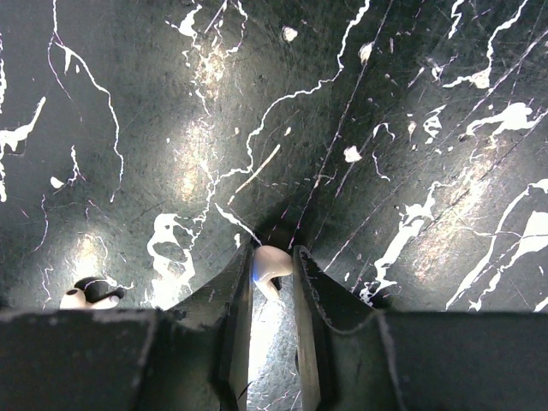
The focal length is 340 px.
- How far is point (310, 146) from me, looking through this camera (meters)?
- 0.131 m
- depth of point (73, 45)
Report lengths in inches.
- 5.1 in
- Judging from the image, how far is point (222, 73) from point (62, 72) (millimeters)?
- 67 mm
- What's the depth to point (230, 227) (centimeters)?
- 15.2 cm
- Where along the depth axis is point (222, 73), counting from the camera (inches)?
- 4.9 in
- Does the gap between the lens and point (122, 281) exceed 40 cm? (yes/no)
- no
